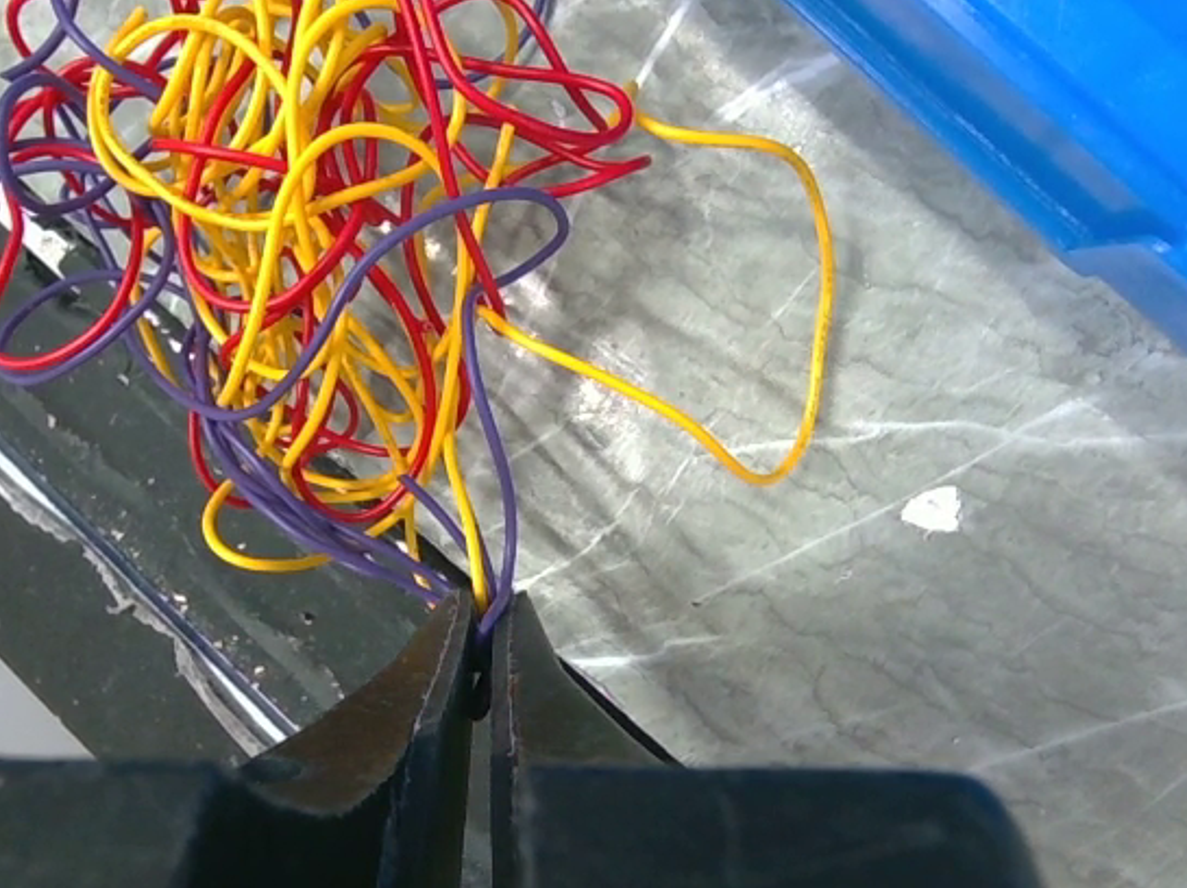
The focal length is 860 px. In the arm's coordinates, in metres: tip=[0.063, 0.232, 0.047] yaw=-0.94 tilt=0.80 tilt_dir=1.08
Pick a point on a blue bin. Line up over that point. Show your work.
Blue bin: pixel (1059, 90)
Where the gripper would land: (564, 564)
Error right in the image ≈ 0.077 m
Error up in the image ≈ 0.074 m
Image right, in the arm's axes = (cos(yaw), sin(yaw)) = (cos(-0.94), sin(-0.94)) = (0.590, -0.808)
Image up, in the arm's axes = (-sin(yaw), cos(yaw)) = (0.808, 0.590)
Move = error right × image right + error up × image up = 0.077 × (0.590, -0.808) + 0.074 × (0.808, 0.590) = (0.105, -0.019) m
Target = tip + move = (0.063, 0.232) + (0.105, -0.019) = (0.168, 0.213) m
Distance to move = √(0.105² + (-0.019)²) = 0.107 m
Lined up to begin with (within 0.02 m)? 0.107 ≥ 0.02, so no
